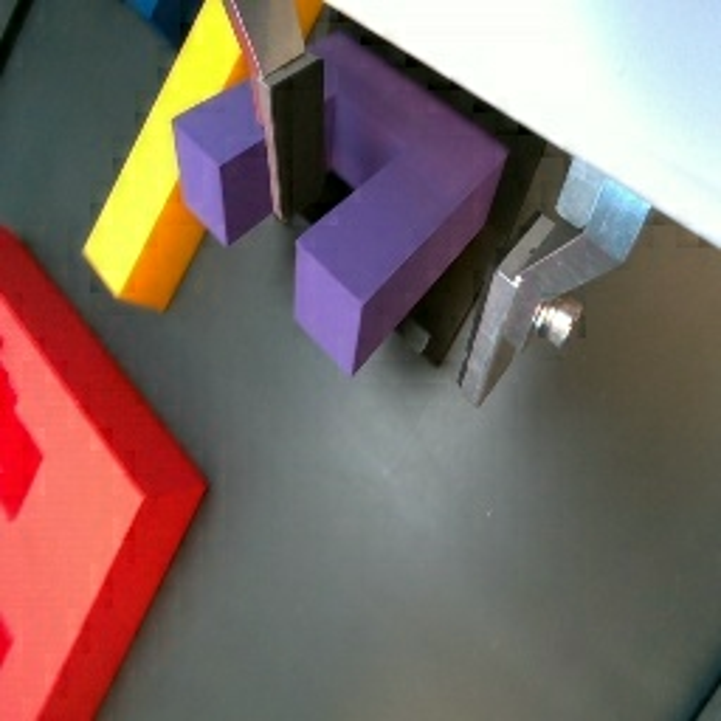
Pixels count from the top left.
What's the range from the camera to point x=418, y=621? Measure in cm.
Point x=418, y=621 sits about 21.7 centimetres away.
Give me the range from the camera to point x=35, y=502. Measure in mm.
Depth: 232 millimetres.
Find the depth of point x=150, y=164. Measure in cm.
Close to 24.7 centimetres.
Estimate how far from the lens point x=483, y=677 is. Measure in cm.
Close to 20.5 centimetres.
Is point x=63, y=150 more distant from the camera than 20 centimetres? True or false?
true
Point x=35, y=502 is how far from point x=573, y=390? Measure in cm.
Roughly 27.6 centimetres.
